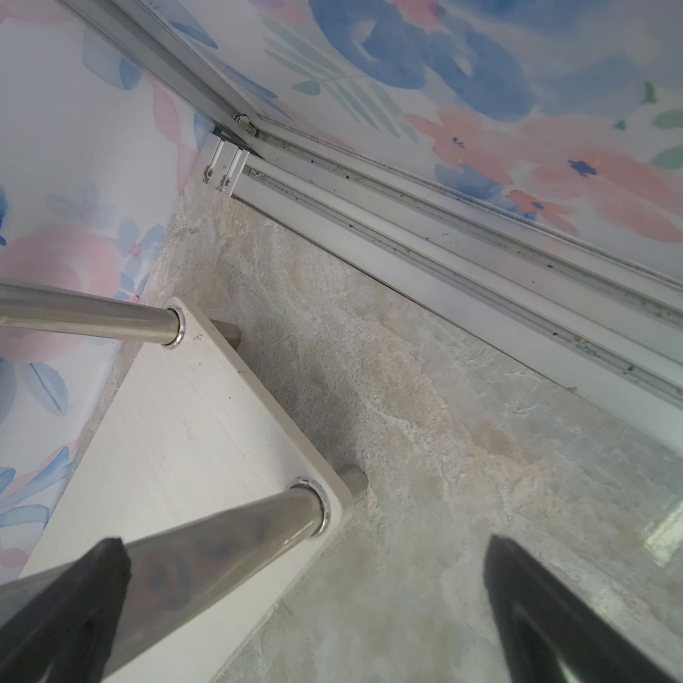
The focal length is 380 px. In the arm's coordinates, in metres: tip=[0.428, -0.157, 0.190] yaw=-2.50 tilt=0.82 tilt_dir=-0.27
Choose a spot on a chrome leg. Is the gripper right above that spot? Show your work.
Chrome leg: at (214, 528)
Going straight down, the gripper lands at: (452, 463)
Offset right in the picture ≈ -0.068 m
Offset up in the picture ≈ -0.013 m
Picture right, in the arm's axes = (cos(yaw), sin(yaw)) = (cos(-2.50), sin(-2.50)) = (-0.801, -0.598)
Picture up, in the arm's axes = (-sin(yaw), cos(yaw)) = (0.598, -0.801)
Move = offset right * picture right + offset up * picture up = -0.068 * (-0.801, -0.598) + (-0.013) * (0.598, -0.801) = (0.047, 0.051) m
New position = tip + move = (0.428, -0.157) + (0.047, 0.051) = (0.475, -0.106) m
Length of the move = sqrt(0.047^2 + 0.051^2) = 0.069 m
Lined up (within 0.02 m)? 0.069 >= 0.02, so no
